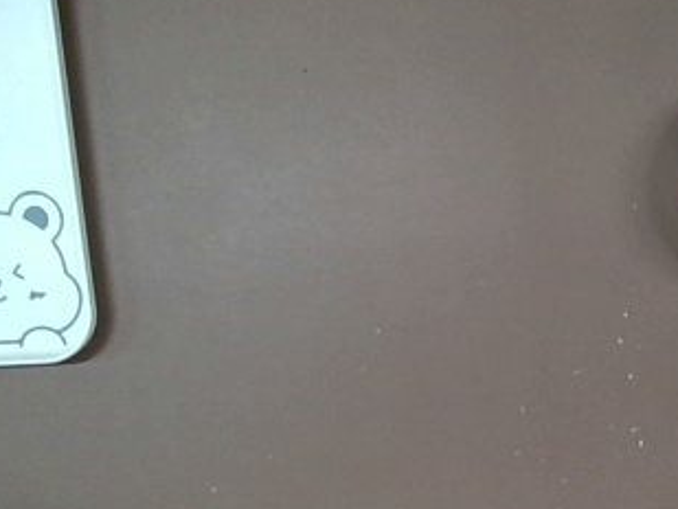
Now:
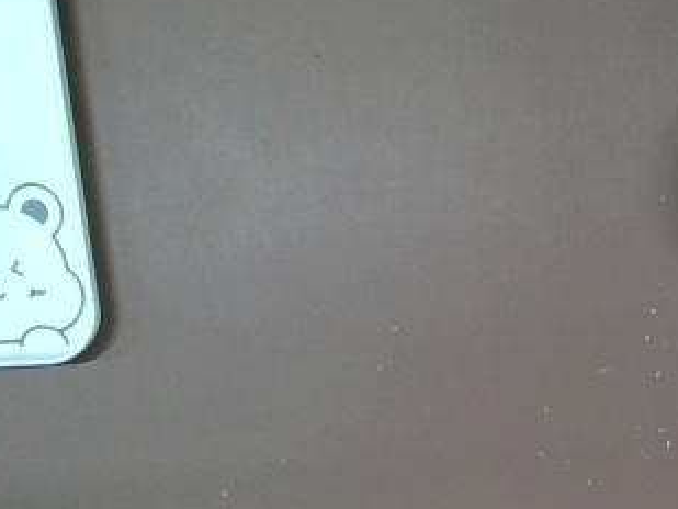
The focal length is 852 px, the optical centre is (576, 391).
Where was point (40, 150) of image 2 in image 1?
[42, 159]
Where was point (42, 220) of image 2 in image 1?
[43, 226]
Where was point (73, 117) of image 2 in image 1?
[73, 128]
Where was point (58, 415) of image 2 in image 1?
[54, 413]
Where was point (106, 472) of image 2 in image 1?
[100, 468]
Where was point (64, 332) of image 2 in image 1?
[62, 333]
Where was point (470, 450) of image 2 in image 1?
[450, 449]
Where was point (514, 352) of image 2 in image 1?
[492, 353]
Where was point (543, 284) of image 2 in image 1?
[519, 288]
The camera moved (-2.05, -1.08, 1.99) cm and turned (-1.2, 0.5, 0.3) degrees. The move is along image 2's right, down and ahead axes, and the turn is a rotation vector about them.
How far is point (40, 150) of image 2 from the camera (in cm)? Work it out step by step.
Match in image 1: (42, 159)
Lens distortion: small
With the camera's turn undone = (42, 159) rotated by (1.2, -0.5, -0.3) degrees = (27, 141)
Parallax in x = 27 - 40 = -13 px
Pixels from centre = 27 - 576 = -549 px
Depth = (focal length × move right - pixels from centre × move ahead) / parallax = (852 × (-2.05) - (-549) × 1.99) / (-13) = (-1746.6 - (-1092.51)) / (-13) = -654.09 / (-13) = 50.3 cm
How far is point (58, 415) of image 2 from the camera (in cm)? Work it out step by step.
Match in image 1: (54, 413)
Lens distortion: small
With the camera's turn undone = (54, 413) rotated by (1.2, -0.5, -0.3) degrees = (44, 398)
Parallax in y = 398 - 415 = -17 px
Pixels from centre = 398 - 391 = 7 px
Depth = (focal length × move down - pixels from centre × move ahead) / parallax = (852 × (-1.08) - 7 × 1.99) / (-17) = (-920.16 - 13.93) / (-17) = -934.09 / (-17) = 54.9 cm
